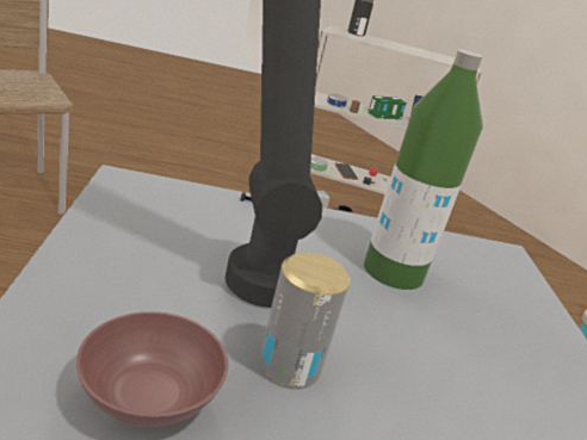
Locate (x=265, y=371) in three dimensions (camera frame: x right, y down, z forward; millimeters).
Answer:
(-28, 151, 581)

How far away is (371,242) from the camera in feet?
2.609

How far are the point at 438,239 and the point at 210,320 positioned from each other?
0.318m

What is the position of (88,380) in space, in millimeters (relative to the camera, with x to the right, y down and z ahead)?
(-175, 138, 499)

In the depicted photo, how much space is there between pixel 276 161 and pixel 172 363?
22.9cm

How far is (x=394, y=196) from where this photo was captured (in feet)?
2.434

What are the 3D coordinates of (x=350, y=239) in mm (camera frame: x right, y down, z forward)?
(86, 29, 876)

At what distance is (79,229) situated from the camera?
29.20 inches

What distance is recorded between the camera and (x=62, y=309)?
1.986 feet

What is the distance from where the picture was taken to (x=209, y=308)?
25.94 inches

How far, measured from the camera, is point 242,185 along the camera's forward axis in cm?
295.1

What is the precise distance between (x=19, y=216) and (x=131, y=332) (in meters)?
1.947

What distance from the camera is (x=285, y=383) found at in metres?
0.571

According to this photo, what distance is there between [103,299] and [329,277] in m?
0.260

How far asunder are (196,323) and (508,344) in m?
0.400

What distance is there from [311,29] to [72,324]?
37.8 cm

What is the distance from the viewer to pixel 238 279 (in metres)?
0.675

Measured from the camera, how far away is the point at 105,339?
21.18 inches
